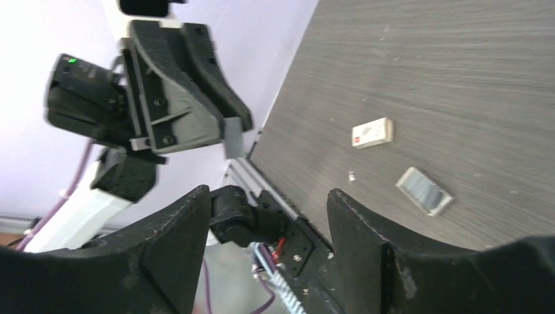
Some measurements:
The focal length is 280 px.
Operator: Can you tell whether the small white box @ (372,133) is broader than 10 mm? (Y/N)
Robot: Y
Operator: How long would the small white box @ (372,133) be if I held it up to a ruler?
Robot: roughly 5.7 cm
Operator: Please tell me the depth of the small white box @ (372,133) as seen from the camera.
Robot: roughly 39.6 cm
